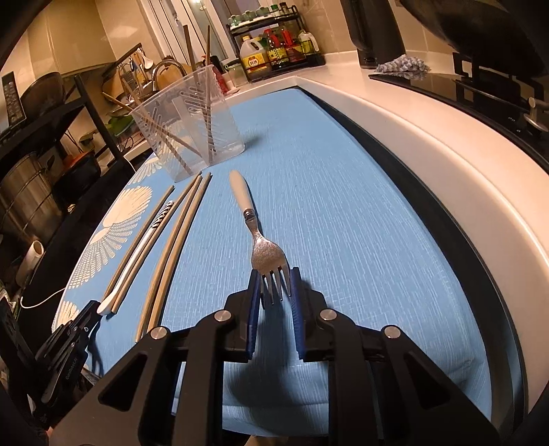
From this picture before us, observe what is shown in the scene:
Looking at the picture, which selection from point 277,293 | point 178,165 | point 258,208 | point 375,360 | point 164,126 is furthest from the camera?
point 178,165

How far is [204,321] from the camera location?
0.243ft

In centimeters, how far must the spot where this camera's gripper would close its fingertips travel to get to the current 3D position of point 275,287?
0.6

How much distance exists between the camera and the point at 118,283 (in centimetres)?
18.5

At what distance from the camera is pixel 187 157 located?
32.0 cm

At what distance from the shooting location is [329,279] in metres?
0.127

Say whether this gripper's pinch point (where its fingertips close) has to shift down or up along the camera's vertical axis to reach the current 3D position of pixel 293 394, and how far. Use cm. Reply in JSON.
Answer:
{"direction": "down", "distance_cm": 5.3}

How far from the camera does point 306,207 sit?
0.180 meters

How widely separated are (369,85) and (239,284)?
1.121 feet

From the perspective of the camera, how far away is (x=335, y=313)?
0.259 ft

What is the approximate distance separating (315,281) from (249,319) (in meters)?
0.062

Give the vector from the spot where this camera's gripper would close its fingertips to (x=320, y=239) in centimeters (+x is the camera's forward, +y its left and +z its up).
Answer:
(2.2, -3.2, 2.6)

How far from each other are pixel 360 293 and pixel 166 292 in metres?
0.154

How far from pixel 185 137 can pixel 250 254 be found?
0.245 meters

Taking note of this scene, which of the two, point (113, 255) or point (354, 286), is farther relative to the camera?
point (113, 255)

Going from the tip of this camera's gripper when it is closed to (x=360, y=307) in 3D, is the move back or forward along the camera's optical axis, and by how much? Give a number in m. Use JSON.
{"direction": "back", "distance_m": 0.022}

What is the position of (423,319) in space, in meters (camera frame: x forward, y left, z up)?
(0.086, -0.083, -0.053)

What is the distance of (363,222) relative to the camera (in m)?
0.149

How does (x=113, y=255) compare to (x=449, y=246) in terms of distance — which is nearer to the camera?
(x=449, y=246)

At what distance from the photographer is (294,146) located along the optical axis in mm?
274

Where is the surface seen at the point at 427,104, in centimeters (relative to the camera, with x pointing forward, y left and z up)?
(15.6, -16.8, 13.2)

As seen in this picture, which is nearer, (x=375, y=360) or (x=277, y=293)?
(x=375, y=360)

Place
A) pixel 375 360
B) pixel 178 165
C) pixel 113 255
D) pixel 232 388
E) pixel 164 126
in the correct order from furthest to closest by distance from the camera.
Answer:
pixel 178 165, pixel 164 126, pixel 113 255, pixel 232 388, pixel 375 360

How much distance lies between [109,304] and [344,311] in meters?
0.226

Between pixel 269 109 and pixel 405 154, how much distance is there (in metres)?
0.424

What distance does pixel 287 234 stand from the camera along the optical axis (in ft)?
0.546

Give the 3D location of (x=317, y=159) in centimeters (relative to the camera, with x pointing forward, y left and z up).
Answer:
(23.1, -5.0, 7.5)
